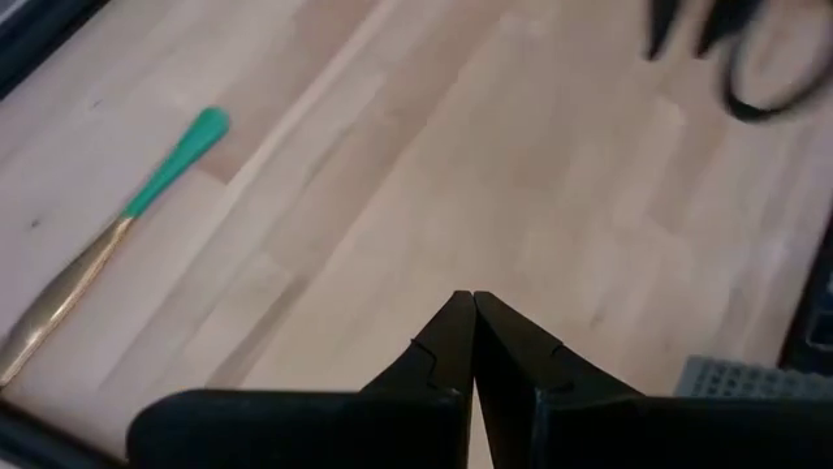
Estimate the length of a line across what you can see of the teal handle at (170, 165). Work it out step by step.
True size: about 10.4 cm
Edge pixels: (121, 215), (224, 112)
Apparent size = sqrt((224 - 121)^2 + (215 - 112)^2) = 146 px
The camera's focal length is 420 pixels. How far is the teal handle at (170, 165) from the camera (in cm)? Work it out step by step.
Distance from the camera = focal length * true size / apparent size = 420 * 10.4 / 146 = 29.9 cm
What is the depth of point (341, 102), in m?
0.353
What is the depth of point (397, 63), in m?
0.372
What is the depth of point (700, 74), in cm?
47.8
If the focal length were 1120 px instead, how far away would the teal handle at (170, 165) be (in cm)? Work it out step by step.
Distance from the camera = focal length * true size / apparent size = 1120 * 10.4 / 146 = 79.8 cm
